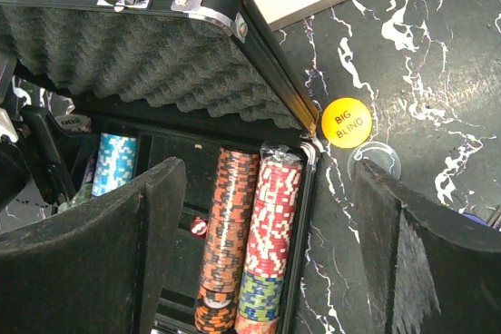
TCP lateral offset to the briefcase: left 79 millimeters
